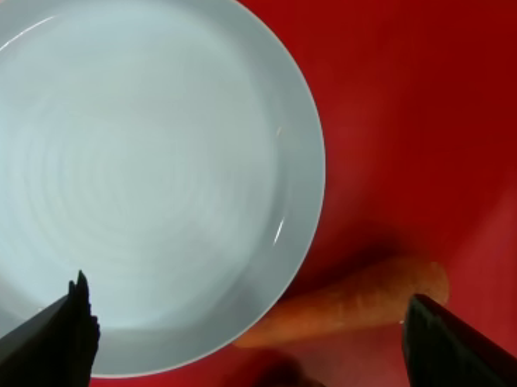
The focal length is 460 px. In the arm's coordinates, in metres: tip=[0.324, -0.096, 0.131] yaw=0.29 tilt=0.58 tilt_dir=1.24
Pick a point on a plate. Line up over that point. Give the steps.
Plate: pixel (113, 154)
Where the gripper would land: (148, 226)
Offset right in the picture: about -0.017 m
Offset up in the picture: about 0.035 m
Picture right, in the arm's axes = (cos(yaw), sin(yaw)) = (cos(0.29), sin(0.29)) = (0.958, 0.286)
Picture up, in the arm's axes = (-sin(yaw), cos(yaw)) = (-0.286, 0.958)
Move = offset right * picture right + offset up * picture up = -0.017 * (0.958, 0.286) + 0.035 * (-0.286, 0.958) = (-0.026, 0.029) m
Target = tip + move = (0.324, -0.096) + (-0.026, 0.029) = (0.298, -0.067) m
Distance to move = sqrt((-0.026)^2 + 0.029^2) = 0.039 m
Lined up already (within 0.02 m)? 0.039 >= 0.02, so no
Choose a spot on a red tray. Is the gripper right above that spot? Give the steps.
Red tray: pixel (435, 35)
Where the gripper would land: (148, 226)
Offset right in the picture: about 0.180 m
Offset up in the picture: about 0.113 m
Picture right, in the arm's axes = (cos(yaw), sin(yaw)) = (cos(0.29), sin(0.29)) = (0.958, 0.286)
Picture up, in the arm's axes = (-sin(yaw), cos(yaw)) = (-0.286, 0.958)
Move = offset right * picture right + offset up * picture up = 0.180 * (0.958, 0.286) + 0.113 * (-0.286, 0.958) = (0.140, 0.160) m
Target = tip + move = (0.324, -0.096) + (0.140, 0.160) = (0.464, 0.064) m
Distance to move = sqrt(0.140^2 + 0.160^2) = 0.213 m
Lined up (within 0.02 m)? 0.213 >= 0.02, so no
